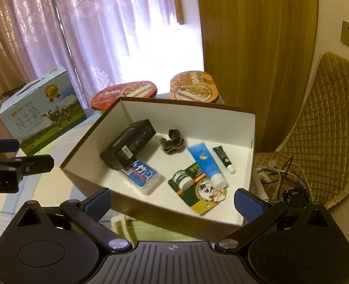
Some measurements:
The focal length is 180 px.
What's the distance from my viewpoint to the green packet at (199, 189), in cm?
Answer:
38.2 cm from the camera.
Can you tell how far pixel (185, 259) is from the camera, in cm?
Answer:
About 5.0 cm from the camera.
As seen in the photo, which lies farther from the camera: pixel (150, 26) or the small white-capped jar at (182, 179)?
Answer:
My answer is pixel (150, 26).
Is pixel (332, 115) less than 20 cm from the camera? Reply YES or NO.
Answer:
NO
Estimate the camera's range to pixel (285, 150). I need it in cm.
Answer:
Pixel (285, 150) sits about 81.1 cm away.
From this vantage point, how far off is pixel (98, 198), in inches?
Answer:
It's 4.1 in away.
